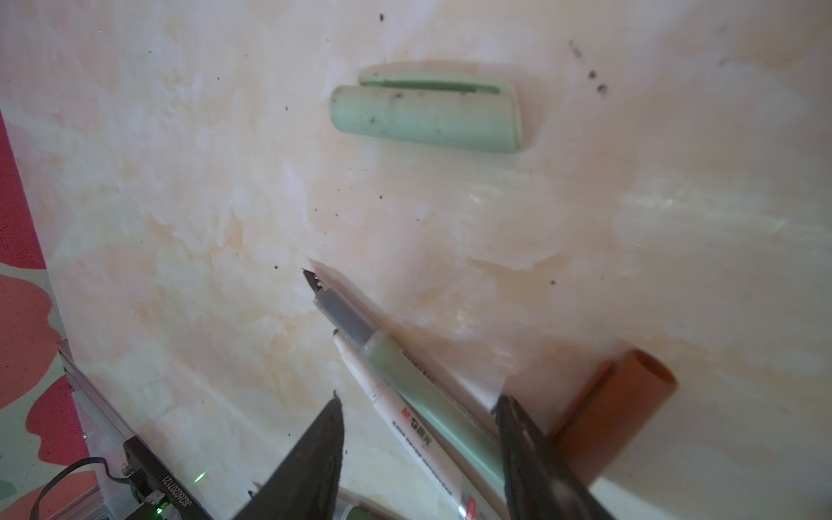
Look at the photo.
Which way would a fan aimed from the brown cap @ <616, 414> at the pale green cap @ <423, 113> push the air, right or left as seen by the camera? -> Left.
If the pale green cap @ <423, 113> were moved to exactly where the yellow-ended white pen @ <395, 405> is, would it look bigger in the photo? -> No.
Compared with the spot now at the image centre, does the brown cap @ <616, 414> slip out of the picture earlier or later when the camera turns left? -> Earlier.
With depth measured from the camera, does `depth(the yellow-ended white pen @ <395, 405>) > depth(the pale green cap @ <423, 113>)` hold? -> Yes.
